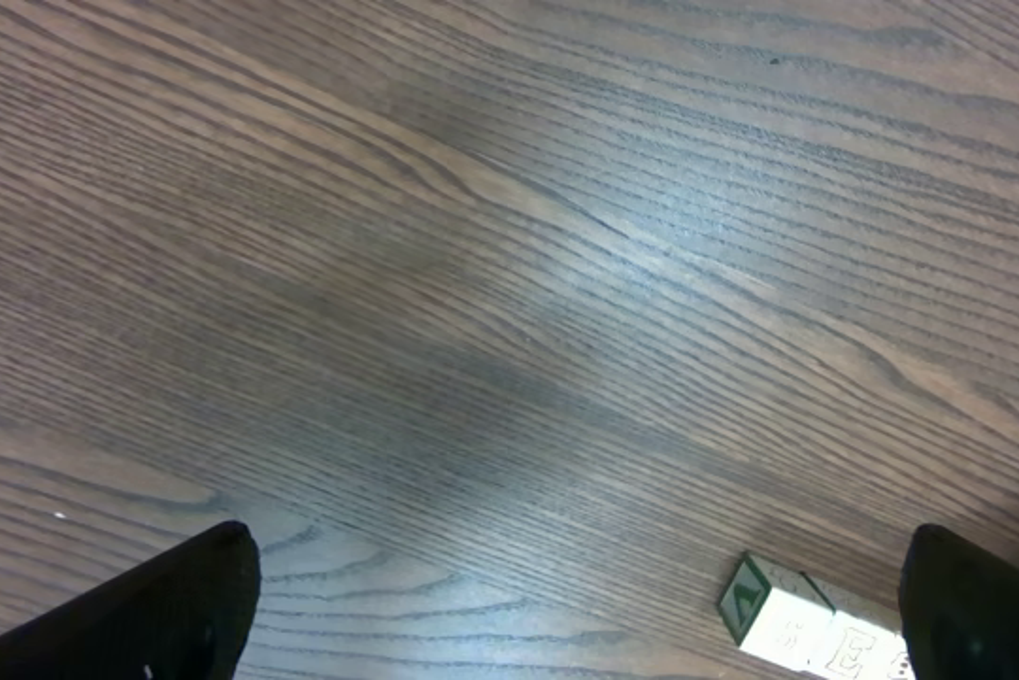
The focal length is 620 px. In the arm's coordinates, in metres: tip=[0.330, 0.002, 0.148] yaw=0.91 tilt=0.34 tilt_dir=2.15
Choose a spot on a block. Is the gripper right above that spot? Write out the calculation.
Block: at (776, 611)
Spot straight below the gripper: (525, 372)
Gap right in the picture ≈ 0.099 m
Gap up in the picture ≈ -0.093 m
Picture right, in the arm's axes = (cos(yaw), sin(yaw)) = (cos(0.91), sin(0.91)) = (0.614, 0.790)
Picture up, in the arm's axes = (-sin(yaw), cos(yaw)) = (-0.790, 0.614)
Move = gap right · picture right + gap up · picture up = 0.099 · (0.614, 0.790) + (-0.093) · (-0.790, 0.614) = (0.134, 0.021) m
Target = tip + move = (0.330, 0.002) + (0.134, 0.021) = (0.464, 0.023) m
Distance to move = √(0.134² + 0.021²) = 0.136 m
Lined up (within 0.02 m)? 0.136 ≥ 0.02, so no
